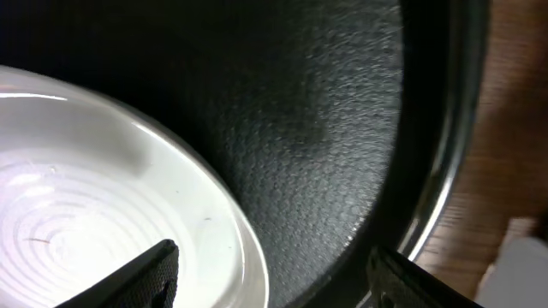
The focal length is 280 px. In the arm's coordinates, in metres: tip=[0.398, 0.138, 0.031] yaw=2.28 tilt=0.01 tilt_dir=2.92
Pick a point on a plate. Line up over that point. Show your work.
Plate: pixel (86, 188)
Going straight down, the gripper lands at: (271, 197)
Gap right in the picture ~ -0.081 m
Gap up in the picture ~ 0.007 m
Picture right, in the arm's axes = (cos(yaw), sin(yaw)) = (cos(2.28), sin(2.28)) = (-0.651, 0.759)
Picture up, in the arm's axes = (-sin(yaw), cos(yaw)) = (-0.759, -0.651)
Move = gap right * picture right + gap up * picture up = -0.081 * (-0.651, 0.759) + 0.007 * (-0.759, -0.651) = (0.047, -0.066) m
Target = tip + move = (0.398, 0.138) + (0.047, -0.066) = (0.445, 0.072) m
Length of the move = sqrt(0.047**2 + (-0.066)**2) = 0.081 m
Lined up before the move (within 0.02 m)? 0.081 >= 0.02, so no
